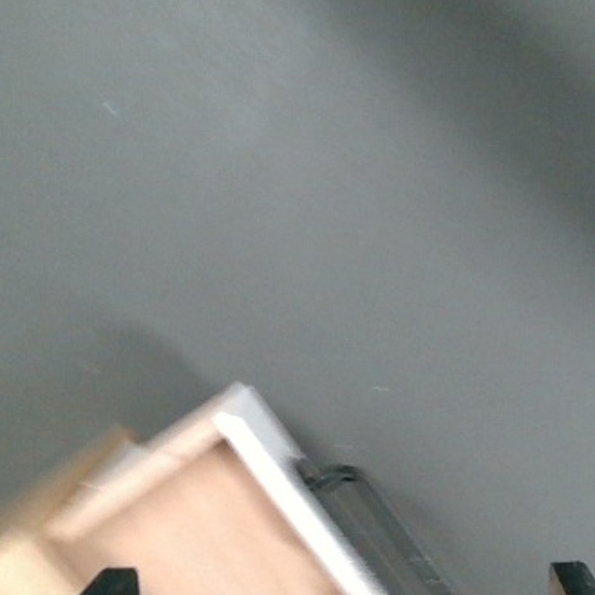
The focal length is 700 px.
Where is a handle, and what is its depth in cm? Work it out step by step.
Pixel: (396, 559)
Edge pixels: (371, 569), (411, 538)
Span in the image = sqrt((411 - 371)**2 + (569 - 538)**2) = 51 px
Real span ~ 3.3 cm
Distance from the camera = focal length * real span / span in the image = 700 * 3.3 / 51 = 45.3 cm
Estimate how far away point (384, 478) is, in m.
0.609
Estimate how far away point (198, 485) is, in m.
0.469
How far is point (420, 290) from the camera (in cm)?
58.4
